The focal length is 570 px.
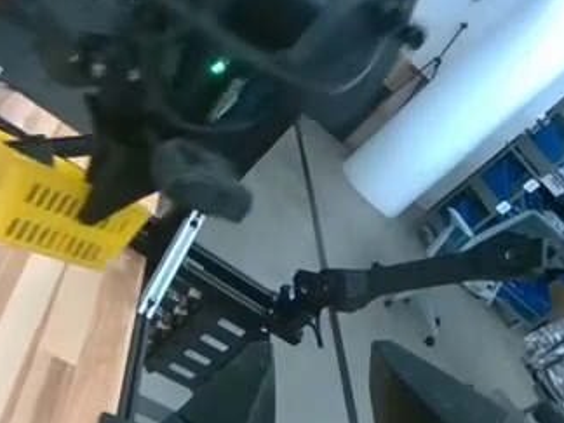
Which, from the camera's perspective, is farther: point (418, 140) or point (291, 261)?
point (418, 140)

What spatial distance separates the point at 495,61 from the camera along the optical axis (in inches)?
180.64

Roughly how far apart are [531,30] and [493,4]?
15.21 inches

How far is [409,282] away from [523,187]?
14.535ft

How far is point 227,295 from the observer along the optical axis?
2.745 ft

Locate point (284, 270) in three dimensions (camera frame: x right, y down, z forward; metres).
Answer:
(0.013, 0.328, 3.077)

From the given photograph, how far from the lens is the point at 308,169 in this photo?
4.61 m

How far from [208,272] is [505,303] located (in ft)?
15.54

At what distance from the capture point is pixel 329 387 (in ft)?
8.61

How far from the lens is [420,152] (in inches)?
193.14

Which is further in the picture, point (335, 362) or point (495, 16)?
point (495, 16)

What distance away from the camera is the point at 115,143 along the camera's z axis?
0.33 m

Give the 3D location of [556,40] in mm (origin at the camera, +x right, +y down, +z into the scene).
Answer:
(2100, -1300, 4433)

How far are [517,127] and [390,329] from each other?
2364 millimetres

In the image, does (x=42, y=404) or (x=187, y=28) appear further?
(x=42, y=404)

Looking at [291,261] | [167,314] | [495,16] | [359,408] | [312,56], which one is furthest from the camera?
[495,16]

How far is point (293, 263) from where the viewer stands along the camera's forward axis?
10.623 ft

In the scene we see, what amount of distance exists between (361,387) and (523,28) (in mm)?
3193

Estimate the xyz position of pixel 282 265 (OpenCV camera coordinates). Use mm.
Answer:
(3, 302, 3112)

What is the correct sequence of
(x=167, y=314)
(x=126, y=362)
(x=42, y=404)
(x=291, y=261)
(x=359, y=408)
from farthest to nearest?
(x=291, y=261) → (x=359, y=408) → (x=167, y=314) → (x=126, y=362) → (x=42, y=404)

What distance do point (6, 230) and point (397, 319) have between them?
3.60 m

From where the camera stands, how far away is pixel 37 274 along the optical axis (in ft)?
2.05

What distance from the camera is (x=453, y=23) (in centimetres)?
487.9
